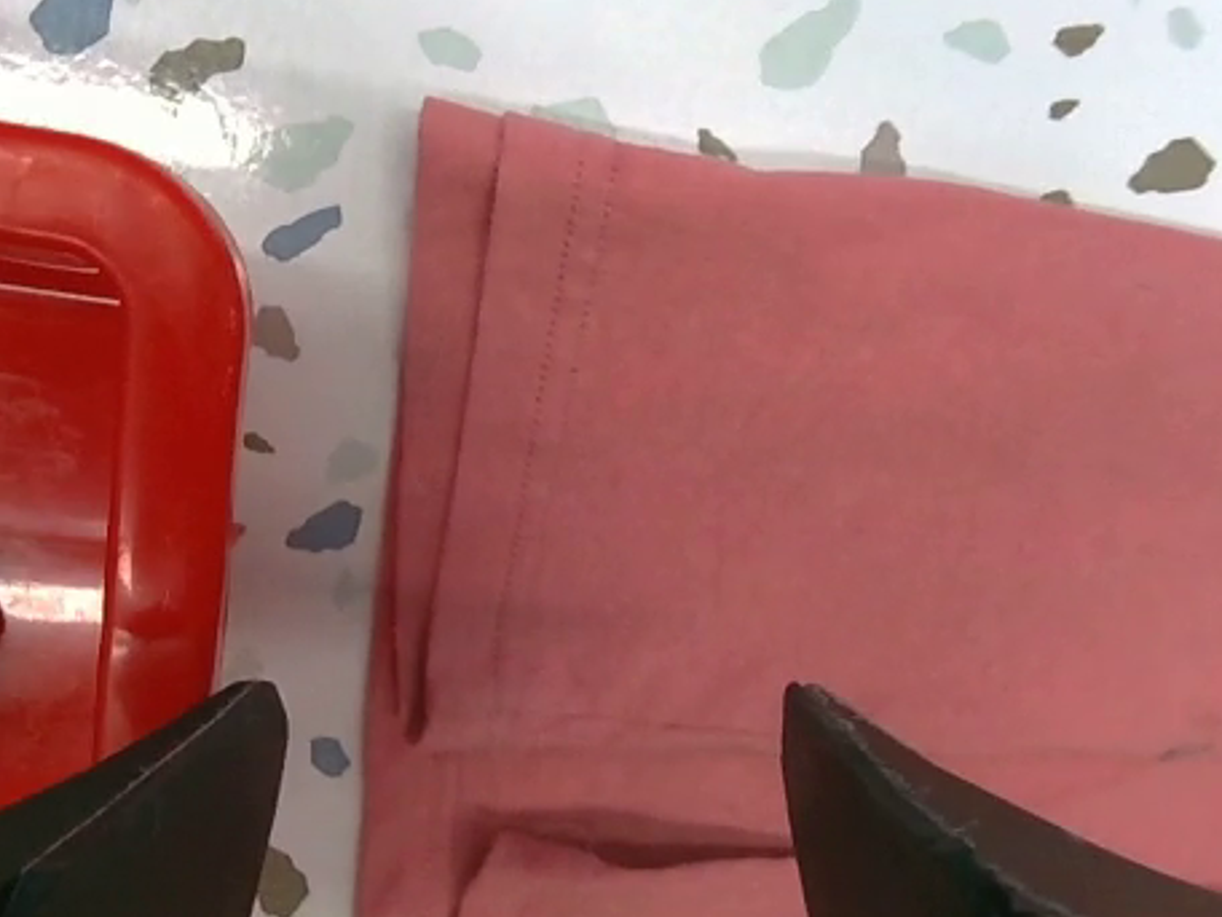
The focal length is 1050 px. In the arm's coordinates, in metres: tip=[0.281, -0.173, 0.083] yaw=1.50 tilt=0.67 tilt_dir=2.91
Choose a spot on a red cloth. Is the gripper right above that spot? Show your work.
Red cloth: at (1059, 483)
Spot straight below the gripper: (496, 587)
Gap right in the image ≈ 0.127 m
Gap up in the image ≈ 0.021 m
Image right, in the arm's axes = (cos(yaw), sin(yaw)) = (cos(1.50), sin(1.50)) = (0.071, 0.997)
Image up, in the arm's axes = (-sin(yaw), cos(yaw)) = (-0.997, 0.071)
Move = gap right * image right + gap up * image up = 0.127 * (0.071, 0.997) + 0.021 * (-0.997, 0.071) = (-0.012, 0.128) m
Goal = tip + move = (0.281, -0.173) + (-0.012, 0.128) = (0.269, -0.045) m
Length of the move = sqrt((-0.012)^2 + 0.128^2) = 0.129 m
Lined up (within 0.02 m)? 0.129 >= 0.02, so no
